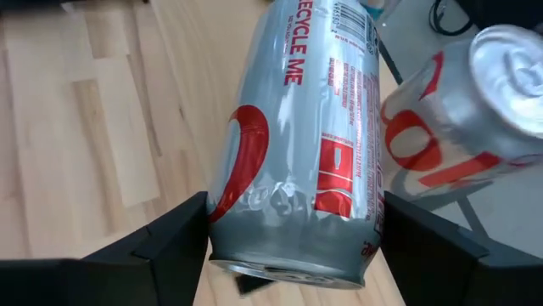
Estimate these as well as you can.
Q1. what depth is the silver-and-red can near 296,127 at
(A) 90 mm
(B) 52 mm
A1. (A) 90 mm

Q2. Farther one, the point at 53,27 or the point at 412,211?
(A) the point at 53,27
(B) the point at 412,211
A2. (A) the point at 53,27

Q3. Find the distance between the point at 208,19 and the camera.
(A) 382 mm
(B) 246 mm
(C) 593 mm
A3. (B) 246 mm

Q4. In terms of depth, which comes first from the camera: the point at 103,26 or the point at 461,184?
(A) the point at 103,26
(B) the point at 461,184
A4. (B) the point at 461,184

